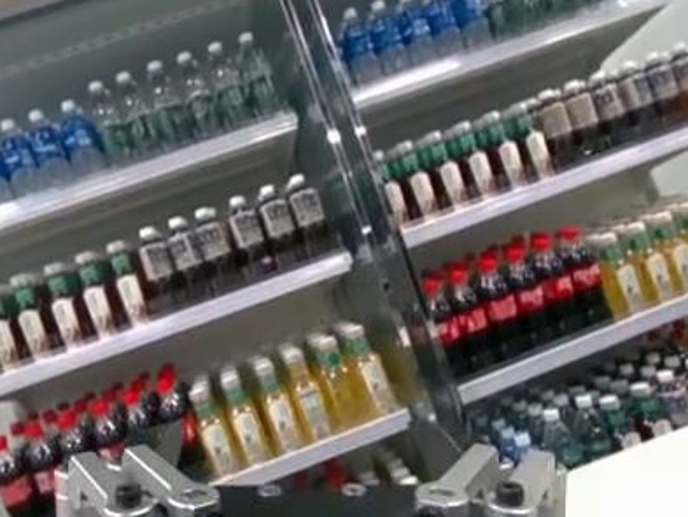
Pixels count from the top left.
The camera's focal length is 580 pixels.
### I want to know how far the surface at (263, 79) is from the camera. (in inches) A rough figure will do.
Approximately 54 inches.

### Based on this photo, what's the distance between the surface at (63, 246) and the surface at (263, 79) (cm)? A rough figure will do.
Approximately 66 centimeters.

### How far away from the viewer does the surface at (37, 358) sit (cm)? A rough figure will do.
Approximately 116 centimeters.

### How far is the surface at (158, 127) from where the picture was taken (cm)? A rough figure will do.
Approximately 132 centimeters.

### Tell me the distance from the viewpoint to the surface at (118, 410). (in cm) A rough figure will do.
Approximately 118 centimeters.

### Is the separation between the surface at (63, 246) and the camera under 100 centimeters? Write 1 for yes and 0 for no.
0

